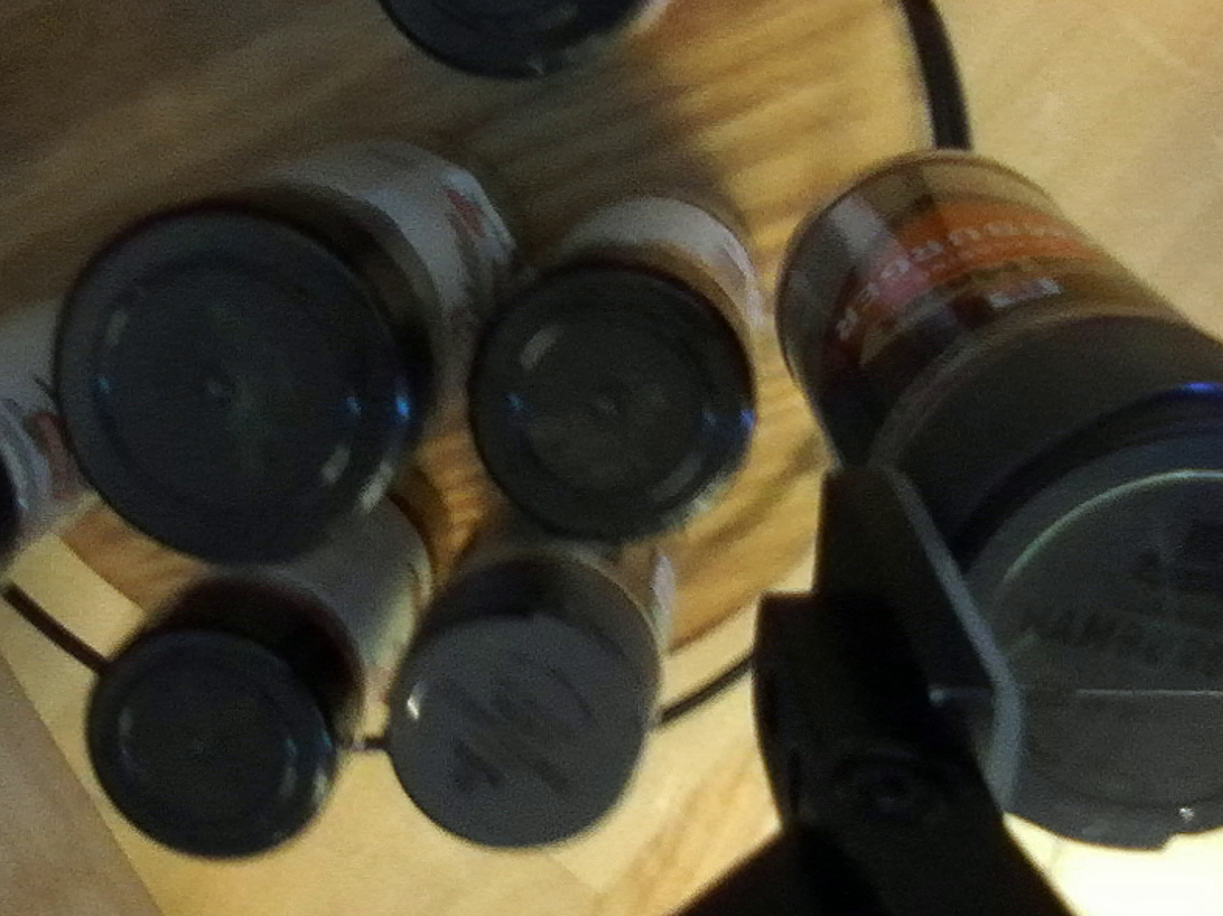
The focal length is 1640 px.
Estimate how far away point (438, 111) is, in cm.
34.9
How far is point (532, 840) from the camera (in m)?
0.264
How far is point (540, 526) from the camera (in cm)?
25.7
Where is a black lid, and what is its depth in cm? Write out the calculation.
Pixel: (616, 383)
Opposite edges: (470, 402), (752, 402)
Size in pixels = 752 − 470 = 282 px
Physical size ≈ 4.3 cm
Depth = focal length × physical size / size in pixels = 1640 × 4.3 / 282 = 25.0 cm
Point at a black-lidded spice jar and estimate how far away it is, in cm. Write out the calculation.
Pixel: (274, 313)
Opposite edges: (235, 193), (357, 516)
Size in pixels = √((357 − 235)² + (516 − 193)²) = 345 px
Physical size ≈ 5.0 cm
Depth = focal length × physical size / size in pixels = 1640 × 5.0 / 345 = 23.8 cm
